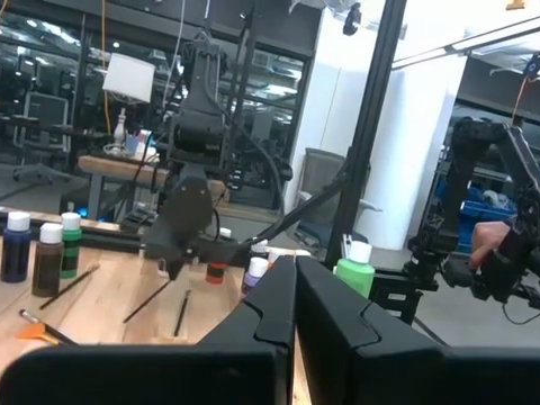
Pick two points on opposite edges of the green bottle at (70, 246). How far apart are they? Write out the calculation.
True size ≈ 10.3 cm
Opposite edges: (70, 277), (72, 213)
Size in pixels = sqrt((72 - 70)^2 + (277 - 213)^2) = 64 px
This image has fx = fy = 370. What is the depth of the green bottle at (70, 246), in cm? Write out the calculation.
Distance = focal length * true size / size in pixels = 370 * 10.3 / 64 = 59.5 cm
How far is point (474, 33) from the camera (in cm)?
328.1
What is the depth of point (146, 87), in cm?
204.3
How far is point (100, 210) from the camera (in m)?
1.990
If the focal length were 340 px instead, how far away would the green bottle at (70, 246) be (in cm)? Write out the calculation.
Distance = focal length * true size / size in pixels = 340 * 10.3 / 64 = 54.7 cm
